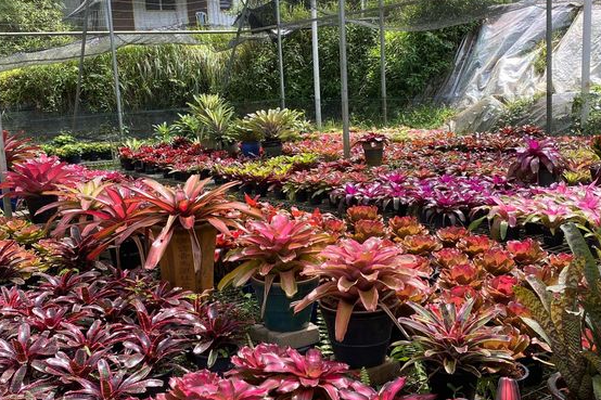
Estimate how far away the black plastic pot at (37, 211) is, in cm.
408.6
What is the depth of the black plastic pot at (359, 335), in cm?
216.8
